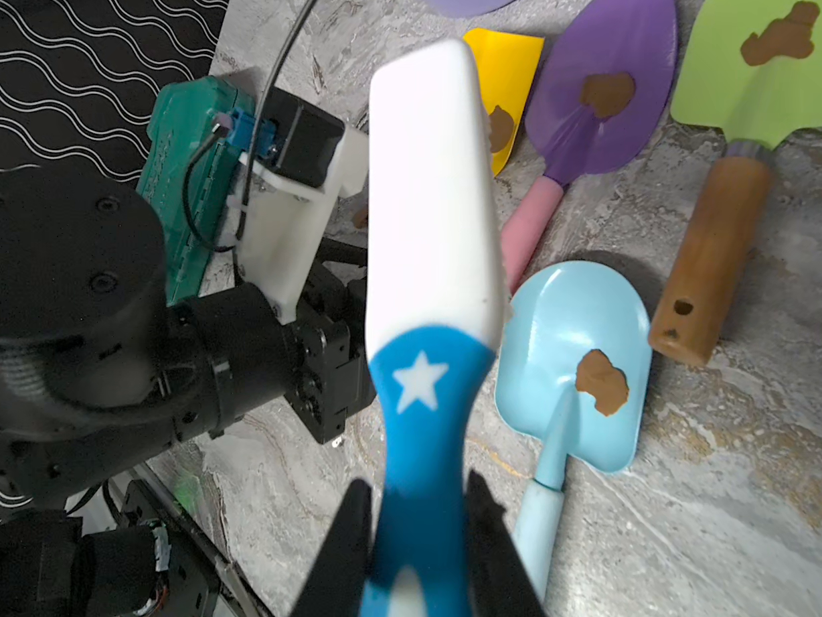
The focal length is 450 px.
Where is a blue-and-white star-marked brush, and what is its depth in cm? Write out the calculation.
Pixel: (435, 279)
Endpoints: (366, 349), (495, 352)
Size in the image = sqrt((495 - 366)^2 + (352 - 349)^2) = 129 px
Real size ≈ 2.9 cm
Distance from the camera = focal length * real size / size in the image = 450 * 2.9 / 129 = 10.1 cm
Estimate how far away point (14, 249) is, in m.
0.116
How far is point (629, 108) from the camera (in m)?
0.235
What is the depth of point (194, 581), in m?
0.370
